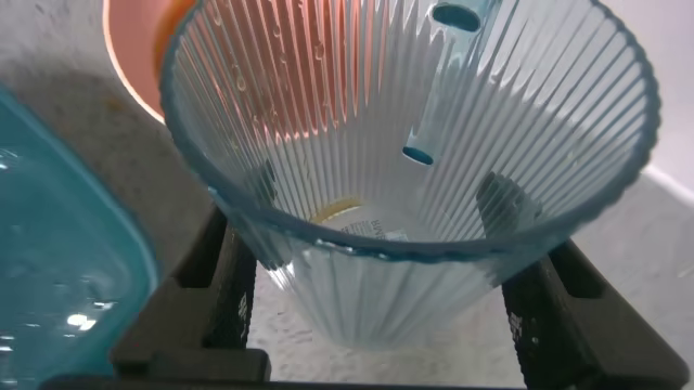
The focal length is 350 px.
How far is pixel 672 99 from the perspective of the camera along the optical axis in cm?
25.3

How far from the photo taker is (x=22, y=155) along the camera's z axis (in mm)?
228

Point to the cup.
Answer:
(412,172)

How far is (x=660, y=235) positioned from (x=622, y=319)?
0.369m

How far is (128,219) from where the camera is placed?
0.776 feet

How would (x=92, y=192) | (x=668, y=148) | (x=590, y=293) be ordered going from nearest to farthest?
(x=590, y=293)
(x=92, y=192)
(x=668, y=148)

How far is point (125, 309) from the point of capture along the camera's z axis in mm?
241

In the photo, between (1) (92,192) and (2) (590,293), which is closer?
(2) (590,293)

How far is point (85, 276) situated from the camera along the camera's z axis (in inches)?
9.41

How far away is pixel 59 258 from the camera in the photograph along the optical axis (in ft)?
0.779

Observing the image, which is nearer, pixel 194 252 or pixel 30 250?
pixel 194 252

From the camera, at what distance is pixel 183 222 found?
0.260 meters

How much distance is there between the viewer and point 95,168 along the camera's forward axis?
0.824ft

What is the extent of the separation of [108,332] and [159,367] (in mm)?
227

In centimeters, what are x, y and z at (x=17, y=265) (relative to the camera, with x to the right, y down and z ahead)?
(-21.9, 4.5, 23.3)

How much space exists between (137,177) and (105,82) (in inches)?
2.88

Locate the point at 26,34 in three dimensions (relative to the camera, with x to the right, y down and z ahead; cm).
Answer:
(-22.5, -11.7, 24.7)

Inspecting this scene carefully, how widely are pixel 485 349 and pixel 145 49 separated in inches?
13.32
